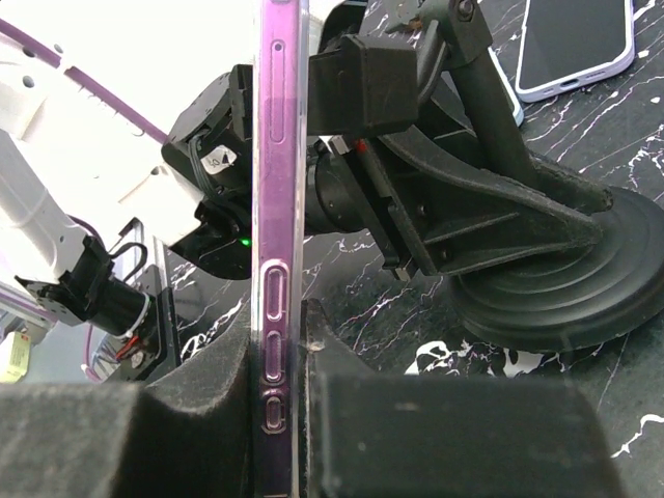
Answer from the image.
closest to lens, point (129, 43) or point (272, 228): point (272, 228)
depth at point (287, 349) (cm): 10
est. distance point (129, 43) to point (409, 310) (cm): 62
